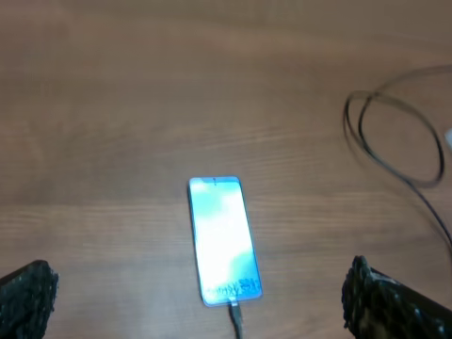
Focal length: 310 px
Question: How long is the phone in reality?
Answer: ~0.160 meters

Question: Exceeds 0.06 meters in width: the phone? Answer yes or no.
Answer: yes

